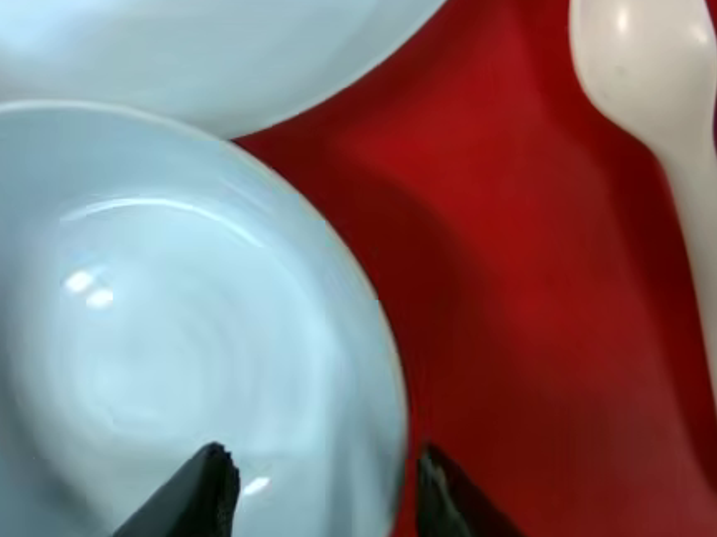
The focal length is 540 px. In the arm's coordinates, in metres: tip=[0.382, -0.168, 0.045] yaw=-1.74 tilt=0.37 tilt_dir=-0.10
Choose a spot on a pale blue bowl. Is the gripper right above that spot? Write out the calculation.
Pale blue bowl: at (93, 347)
Going straight down, the gripper lands at: (325, 418)
Error right in the image ≈ -0.055 m
Error up in the image ≈ 0.015 m
Image right, in the arm's axes = (cos(yaw), sin(yaw)) = (cos(-1.74), sin(-1.74)) = (-0.168, -0.986)
Image up, in the arm's axes = (-sin(yaw), cos(yaw)) = (0.986, -0.168)
Move = error right × image right + error up × image up = -0.055 × (-0.168, -0.986) + 0.015 × (0.986, -0.168) = (0.024, 0.052) m
Goal = tip + move = (0.382, -0.168) + (0.024, 0.052) = (0.406, -0.116) m
Distance to move = √(0.024² + 0.052²) = 0.057 m
Lined up (within 0.02 m)? 0.057 ≥ 0.02, so no
